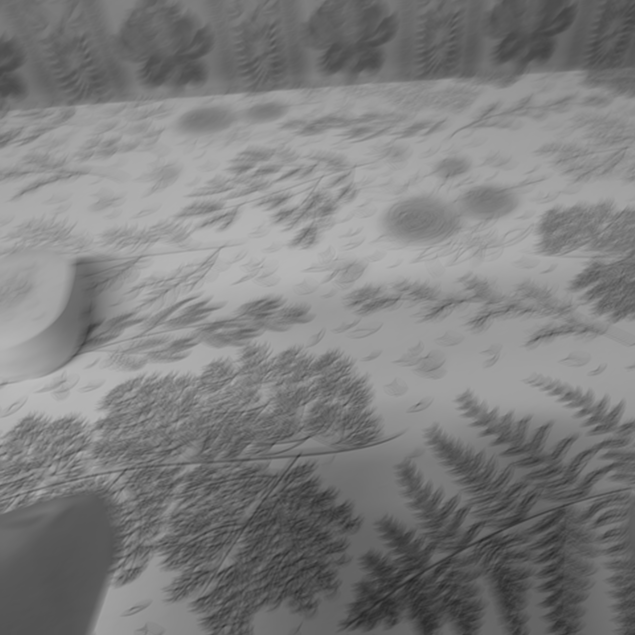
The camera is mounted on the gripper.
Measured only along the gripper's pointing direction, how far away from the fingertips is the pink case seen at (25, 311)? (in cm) 11.4cm
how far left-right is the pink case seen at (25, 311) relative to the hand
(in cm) left: 13.3cm
